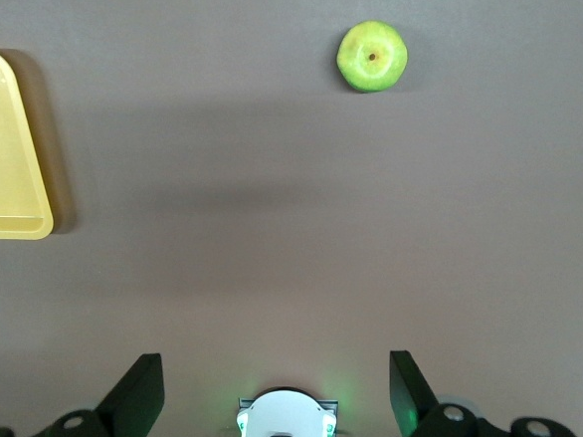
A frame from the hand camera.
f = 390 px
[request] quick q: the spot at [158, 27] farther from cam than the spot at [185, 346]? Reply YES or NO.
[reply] NO
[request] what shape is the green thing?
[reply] roughly round
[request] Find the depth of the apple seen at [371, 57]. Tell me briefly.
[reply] 0.435 m, roughly.
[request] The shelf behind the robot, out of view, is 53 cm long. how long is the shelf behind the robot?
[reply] 53 cm
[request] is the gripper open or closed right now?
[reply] open, fingers apart
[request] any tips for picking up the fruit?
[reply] Grip it gently around its sides so it doesn't bruise or roll away.
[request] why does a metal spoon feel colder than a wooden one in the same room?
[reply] Metal conducts heat away from your hand faster than wood does.
